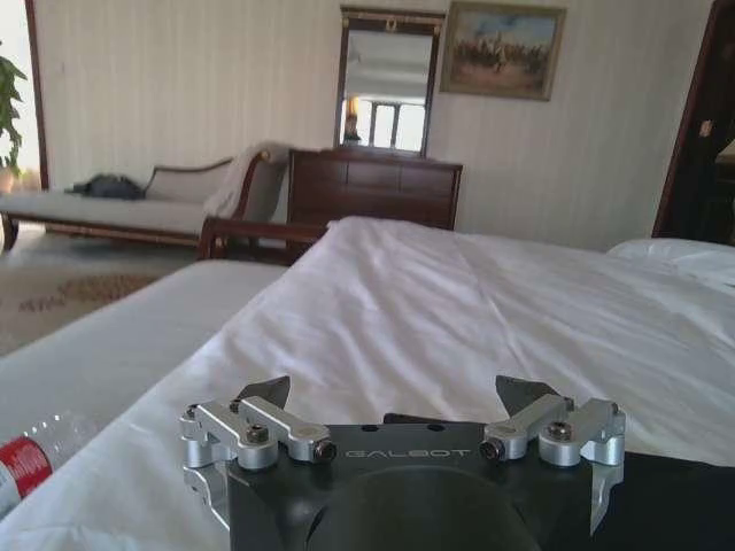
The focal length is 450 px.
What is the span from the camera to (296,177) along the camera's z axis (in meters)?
3.105

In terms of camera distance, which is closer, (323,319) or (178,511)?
(178,511)

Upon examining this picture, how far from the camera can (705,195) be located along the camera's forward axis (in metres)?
3.207

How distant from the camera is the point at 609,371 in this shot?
55.9 cm

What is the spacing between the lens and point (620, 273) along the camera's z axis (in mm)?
1127

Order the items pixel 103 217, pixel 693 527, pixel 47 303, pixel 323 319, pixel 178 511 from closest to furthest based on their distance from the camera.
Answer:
pixel 178 511 < pixel 693 527 < pixel 323 319 < pixel 47 303 < pixel 103 217

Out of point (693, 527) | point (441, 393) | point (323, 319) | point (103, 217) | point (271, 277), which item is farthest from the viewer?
point (103, 217)

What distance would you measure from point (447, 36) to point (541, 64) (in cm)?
71.1

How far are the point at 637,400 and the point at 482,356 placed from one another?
17.2 cm

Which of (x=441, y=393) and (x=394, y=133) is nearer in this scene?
(x=441, y=393)

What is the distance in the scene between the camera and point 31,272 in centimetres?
270.4

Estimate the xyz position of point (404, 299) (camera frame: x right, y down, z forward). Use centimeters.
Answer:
(5.7, 2.9, 75.3)

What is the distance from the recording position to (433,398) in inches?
17.58

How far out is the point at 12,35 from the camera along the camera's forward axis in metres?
3.855

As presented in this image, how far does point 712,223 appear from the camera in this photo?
3222mm

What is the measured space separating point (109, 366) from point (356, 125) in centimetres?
296.0

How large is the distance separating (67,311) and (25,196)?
4.605ft

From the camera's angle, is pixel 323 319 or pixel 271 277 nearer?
pixel 323 319

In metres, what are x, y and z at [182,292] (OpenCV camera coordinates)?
(-0.515, 0.029, 1.231)

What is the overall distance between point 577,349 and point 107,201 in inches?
130.18

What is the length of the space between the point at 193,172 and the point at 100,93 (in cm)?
96.1

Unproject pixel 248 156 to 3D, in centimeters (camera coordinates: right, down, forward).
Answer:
(-77.1, -79.1, 285.7)

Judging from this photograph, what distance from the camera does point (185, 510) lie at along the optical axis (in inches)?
10.16
